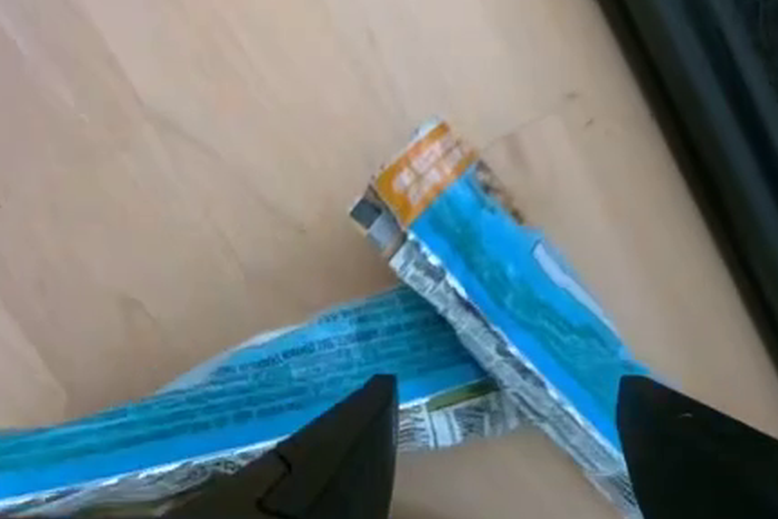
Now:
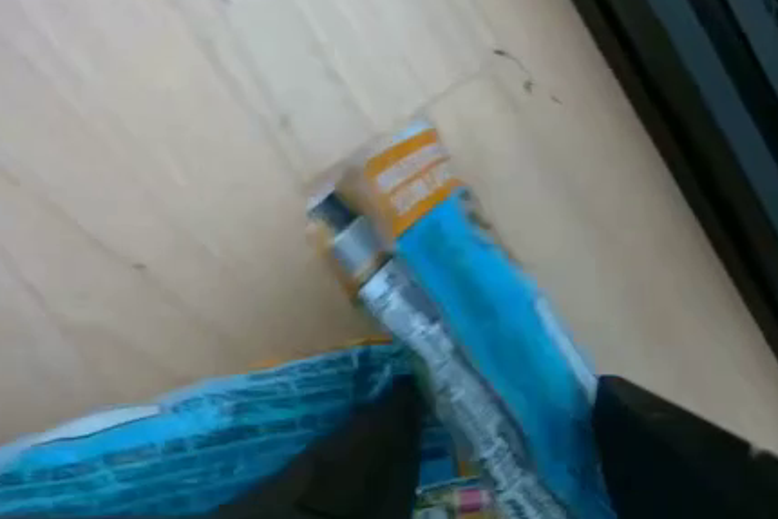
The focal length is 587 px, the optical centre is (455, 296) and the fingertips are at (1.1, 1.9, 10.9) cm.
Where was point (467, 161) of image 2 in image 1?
[541, 175]
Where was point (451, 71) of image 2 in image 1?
[534, 108]
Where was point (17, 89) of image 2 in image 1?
[226, 93]
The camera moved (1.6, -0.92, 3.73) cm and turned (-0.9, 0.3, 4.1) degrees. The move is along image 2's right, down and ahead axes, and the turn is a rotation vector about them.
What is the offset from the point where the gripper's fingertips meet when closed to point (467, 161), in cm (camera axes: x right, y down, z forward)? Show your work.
In image 1: (541, 175)
Lens distortion: small
With the camera's turn undone = (541, 175) rotated by (0.9, -0.3, -4.1) degrees = (529, 160)
Shift in x = 529 - 467 = 62 px
Pixels from centre = 529 - 455 = 74 px
Depth = (focal length * move right - pixels from centre * move ahead) / shift = (587 * 1.6 - 74 * 3.73) / 62 = (939.2 - 276.02) / 62 = 663.18 / 62 = 10.7 cm
Right of the camera = (x - centre x) * depth / focal length = (467 - 455) * 10.7 / 587 = 0.2 cm
Down from the camera = (y - centre y) * depth / focal length = (161 - 296) * 10.7 / 587 = -2.5 cm
Offset = (right, down, depth) - fingertips = (0.2, -2.5, 10.7) - (1.1, 1.9, 10.9) = (-0.9, -4.4, -0.2) cm
Would closing now pinch that exact spot? no
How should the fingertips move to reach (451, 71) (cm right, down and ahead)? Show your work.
In image 1: (534, 108)
Lens distortion: small
With the camera's turn undone = (534, 108) rotated by (0.9, -0.3, -4.1) degrees = (517, 93)
Shift in x = 517 - 451 = 66 px
Pixels from centre = 517 - 455 = 62 px
Depth = (focal length * move right - pixels from centre * move ahead) / shift = (587 * 1.6 - 62 * 3.73) / 66 = (939.2 - 231.26) / 66 = 707.94 / 66 = 10.7 cm
Right of the camera = (x - centre x) * depth / focal length = (451 - 455) * 10.7 / 587 = -0.1 cm
Down from the camera = (y - centre y) * depth / focal length = (71 - 296) * 10.7 / 587 = -4.1 cm
Offset = (right, down, depth) - fingertips = (-0.1, -4.1, 10.7) - (1.1, 1.9, 10.9) = (-1.2, -6.0, -0.2) cm
Would closing now pinch that exact spot? no
